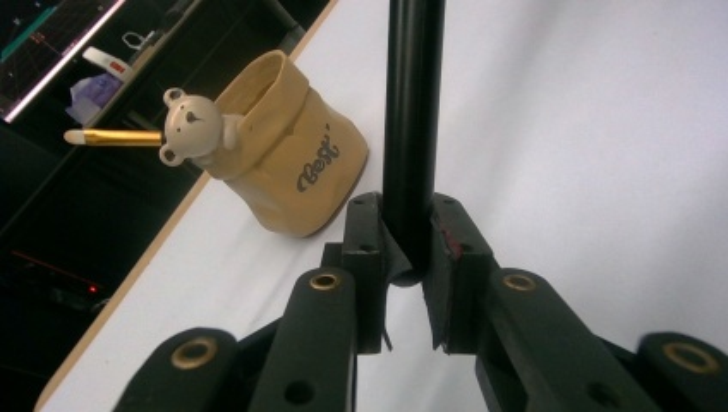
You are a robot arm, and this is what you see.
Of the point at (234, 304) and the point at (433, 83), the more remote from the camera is the point at (234, 304).
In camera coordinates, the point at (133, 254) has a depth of 63 inches.
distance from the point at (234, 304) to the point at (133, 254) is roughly 65 inches
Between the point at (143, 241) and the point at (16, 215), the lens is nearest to the point at (16, 215).
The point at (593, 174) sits 6 inches from the camera.
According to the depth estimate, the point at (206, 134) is 7 inches from the camera.
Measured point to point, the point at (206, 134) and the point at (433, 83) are 5 inches apart.
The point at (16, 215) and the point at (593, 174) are 44 inches apart.
